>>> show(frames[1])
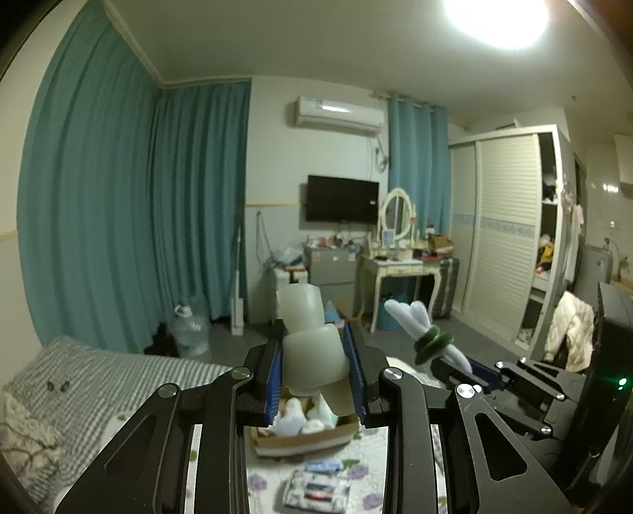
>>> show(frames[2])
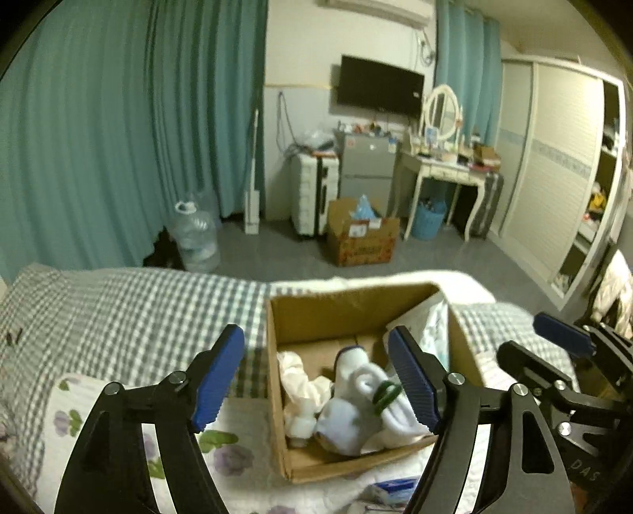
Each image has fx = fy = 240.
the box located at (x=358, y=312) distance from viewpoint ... 0.29 m.
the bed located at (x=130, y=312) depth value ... 0.32 m.
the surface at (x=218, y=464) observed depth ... 0.19 m.
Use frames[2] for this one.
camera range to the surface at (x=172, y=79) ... 1.20 m.
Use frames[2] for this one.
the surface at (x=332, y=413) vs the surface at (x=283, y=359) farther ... The surface at (x=283, y=359).
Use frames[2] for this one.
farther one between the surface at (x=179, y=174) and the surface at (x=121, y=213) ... The surface at (x=179, y=174).
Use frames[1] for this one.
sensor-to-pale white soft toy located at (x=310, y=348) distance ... 0.09 m.
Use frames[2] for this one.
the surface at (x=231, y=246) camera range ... 1.71 m.
